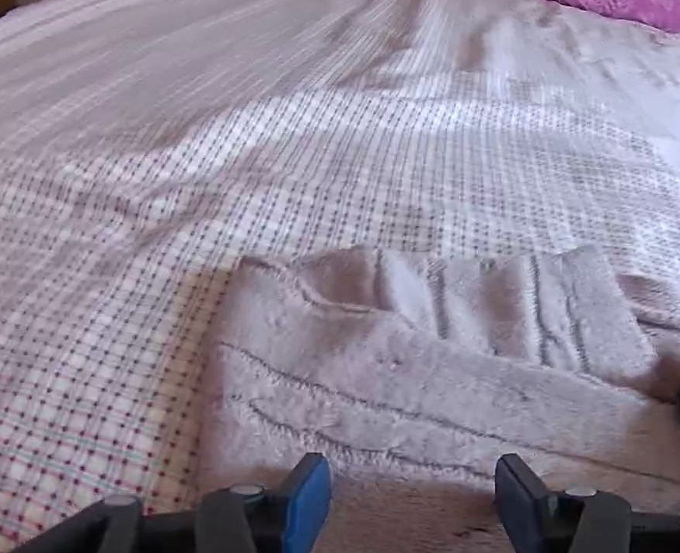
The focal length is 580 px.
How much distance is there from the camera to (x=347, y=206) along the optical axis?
314 mm

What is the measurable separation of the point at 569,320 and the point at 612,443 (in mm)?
77

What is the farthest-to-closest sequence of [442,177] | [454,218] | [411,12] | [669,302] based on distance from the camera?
[411,12] > [442,177] > [454,218] > [669,302]

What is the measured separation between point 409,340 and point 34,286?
0.17m

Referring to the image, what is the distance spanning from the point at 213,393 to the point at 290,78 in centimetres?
37.1

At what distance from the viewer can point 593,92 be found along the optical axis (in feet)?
2.04

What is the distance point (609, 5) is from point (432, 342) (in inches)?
57.31

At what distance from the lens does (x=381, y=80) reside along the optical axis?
1.601 feet

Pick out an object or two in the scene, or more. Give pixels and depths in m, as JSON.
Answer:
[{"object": "bed", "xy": [169, 120], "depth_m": 0.364}, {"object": "pale pink knitted garment", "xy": [403, 376], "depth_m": 0.206}]

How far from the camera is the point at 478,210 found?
0.33 metres

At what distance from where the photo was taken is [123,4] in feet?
2.34

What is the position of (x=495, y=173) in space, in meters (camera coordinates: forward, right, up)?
(0.375, 0.103, 0.071)

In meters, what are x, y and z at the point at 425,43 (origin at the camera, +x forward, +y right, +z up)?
(0.637, 0.094, 0.274)

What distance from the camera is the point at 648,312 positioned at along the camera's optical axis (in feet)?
0.87

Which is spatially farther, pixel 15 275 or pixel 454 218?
pixel 454 218

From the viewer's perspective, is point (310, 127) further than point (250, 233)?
Yes

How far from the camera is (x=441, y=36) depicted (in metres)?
0.69

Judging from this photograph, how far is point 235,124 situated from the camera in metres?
0.36
